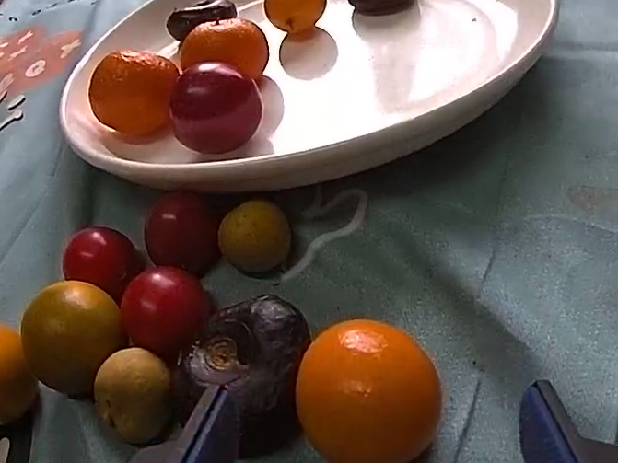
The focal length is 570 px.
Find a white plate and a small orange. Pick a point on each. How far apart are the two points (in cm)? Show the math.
White plate: pixel (483, 54), depth ≈ 25.9 cm
Small orange: pixel (367, 396), depth ≈ 13.1 cm
Offset across the image ≈ 13.8 cm
Depth offset = 25.9 − 13.1 = 12.8 cm
Total distance = √(offset across the image² + depth offset²) = √(13.8² + 12.8²) = 18.8 cm
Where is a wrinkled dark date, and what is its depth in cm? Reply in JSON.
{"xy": [248, 368], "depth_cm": 15.2}
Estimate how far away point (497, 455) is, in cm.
14.0
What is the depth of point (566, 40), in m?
0.261
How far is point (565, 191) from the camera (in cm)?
19.6
